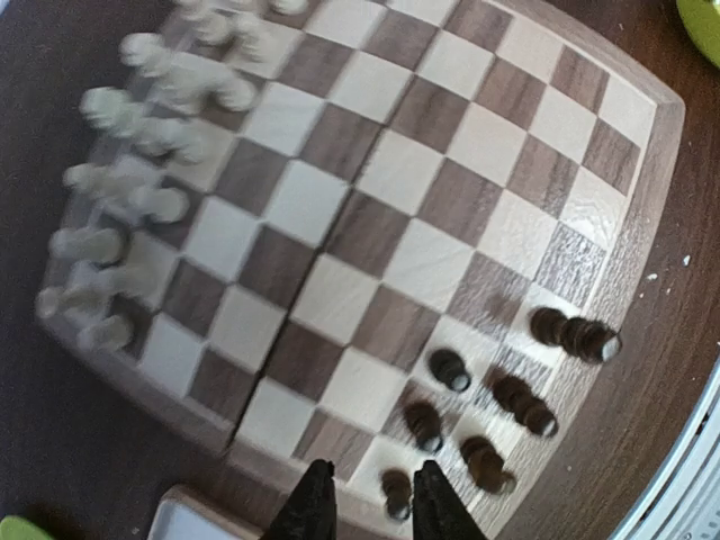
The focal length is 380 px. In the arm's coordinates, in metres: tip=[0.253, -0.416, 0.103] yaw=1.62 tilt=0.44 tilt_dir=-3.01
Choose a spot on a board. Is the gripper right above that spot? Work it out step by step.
Board: at (446, 168)
Spot straight below the gripper: (379, 404)
Error right in the image ≈ 0.027 m
Error up in the image ≈ 0.103 m
Image right, in the arm's axes = (cos(yaw), sin(yaw)) = (cos(1.62), sin(1.62)) = (-0.049, 0.999)
Image up, in the arm's axes = (-sin(yaw), cos(yaw)) = (-0.999, -0.049)
Move = error right × image right + error up × image up = 0.027 × (-0.049, 0.999) + 0.103 × (-0.999, -0.049) = (-0.104, 0.022) m
Target = tip + move = (0.253, -0.416) + (-0.104, 0.022) = (0.149, -0.394) m
Distance to move = √((-0.104)² + 0.022²) = 0.106 m
Lined up (within 0.02 m)? 0.106 ≥ 0.02, so no
